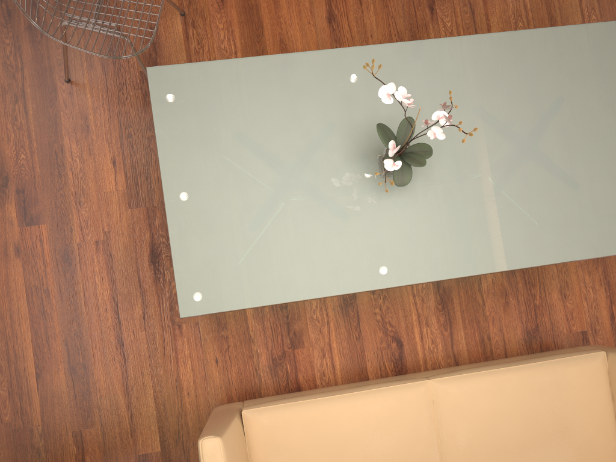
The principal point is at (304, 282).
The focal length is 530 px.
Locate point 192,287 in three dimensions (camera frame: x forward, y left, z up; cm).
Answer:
(192, 40, -2)

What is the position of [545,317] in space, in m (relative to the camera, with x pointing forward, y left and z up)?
(2.61, -1.19, -0.17)

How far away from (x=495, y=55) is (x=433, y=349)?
51.5 inches

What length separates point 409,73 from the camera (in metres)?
2.04

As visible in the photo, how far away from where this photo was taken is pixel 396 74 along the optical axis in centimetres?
204

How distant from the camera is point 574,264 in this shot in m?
2.65

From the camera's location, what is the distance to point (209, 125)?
1962 millimetres

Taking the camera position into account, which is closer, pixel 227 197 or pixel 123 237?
pixel 227 197

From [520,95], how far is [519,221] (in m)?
0.50

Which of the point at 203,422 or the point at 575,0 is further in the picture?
the point at 575,0

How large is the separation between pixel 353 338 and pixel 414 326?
0.30 metres

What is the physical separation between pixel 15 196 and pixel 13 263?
310 mm

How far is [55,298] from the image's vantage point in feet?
7.92

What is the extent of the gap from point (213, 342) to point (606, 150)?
184 cm

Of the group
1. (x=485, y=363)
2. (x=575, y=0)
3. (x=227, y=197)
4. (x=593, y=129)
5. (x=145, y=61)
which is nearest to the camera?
(x=227, y=197)

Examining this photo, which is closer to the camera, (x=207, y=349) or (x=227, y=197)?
(x=227, y=197)

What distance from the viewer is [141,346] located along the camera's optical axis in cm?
243

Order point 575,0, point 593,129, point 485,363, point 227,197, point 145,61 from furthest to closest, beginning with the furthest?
point 575,0
point 145,61
point 485,363
point 593,129
point 227,197

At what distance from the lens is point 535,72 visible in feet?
6.86

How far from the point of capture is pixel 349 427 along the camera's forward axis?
207 centimetres

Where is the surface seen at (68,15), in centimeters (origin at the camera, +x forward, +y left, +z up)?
(208, 92, 104)

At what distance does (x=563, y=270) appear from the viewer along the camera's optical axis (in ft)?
8.65

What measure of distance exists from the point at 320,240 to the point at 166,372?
1.01 meters
